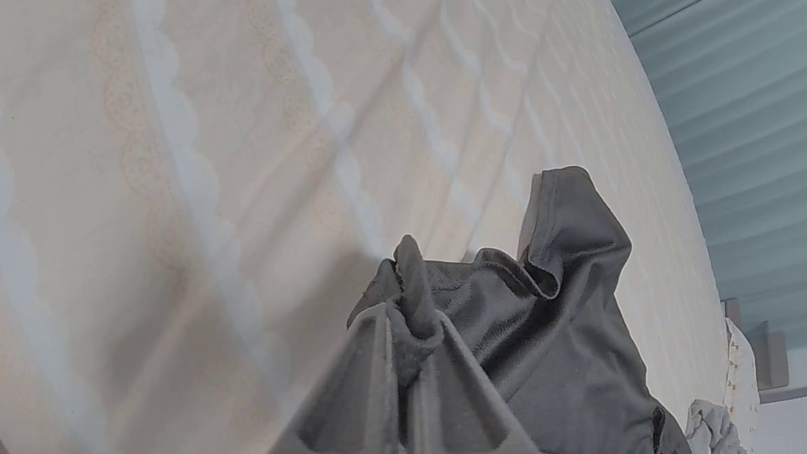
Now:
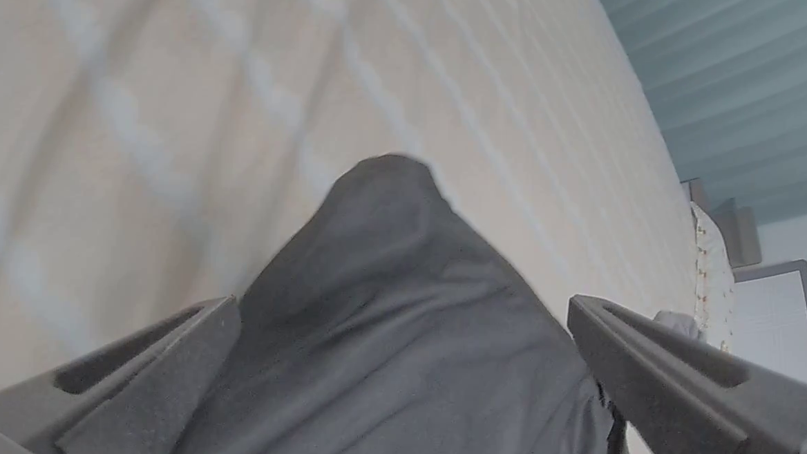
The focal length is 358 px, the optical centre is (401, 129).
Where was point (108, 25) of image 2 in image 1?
[404, 32]
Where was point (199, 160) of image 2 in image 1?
[453, 140]
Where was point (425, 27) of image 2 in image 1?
[559, 100]
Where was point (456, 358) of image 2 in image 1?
[574, 349]
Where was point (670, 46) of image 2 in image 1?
[720, 165]
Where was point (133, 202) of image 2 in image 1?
[416, 152]
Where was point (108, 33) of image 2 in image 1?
[404, 37]
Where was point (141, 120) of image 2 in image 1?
[423, 101]
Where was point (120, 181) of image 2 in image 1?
[410, 135]
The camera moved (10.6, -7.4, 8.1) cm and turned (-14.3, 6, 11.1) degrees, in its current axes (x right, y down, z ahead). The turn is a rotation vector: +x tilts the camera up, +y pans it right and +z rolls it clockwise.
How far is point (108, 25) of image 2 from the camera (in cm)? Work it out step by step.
Same point in image 1: (404, 32)
Lens distortion: too large to triangulate
Depth ≈ 14.5 cm
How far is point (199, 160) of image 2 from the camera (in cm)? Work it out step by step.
Same point in image 1: (453, 140)
Lens distortion: too large to triangulate
Depth ≈ 16.2 cm
